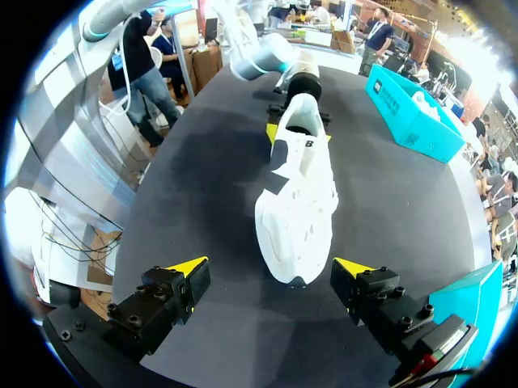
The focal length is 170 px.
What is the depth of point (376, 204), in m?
0.290
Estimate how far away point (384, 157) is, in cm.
35.3
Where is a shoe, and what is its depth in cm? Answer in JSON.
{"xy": [297, 202], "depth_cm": 20.1}
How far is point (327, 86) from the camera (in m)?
0.515
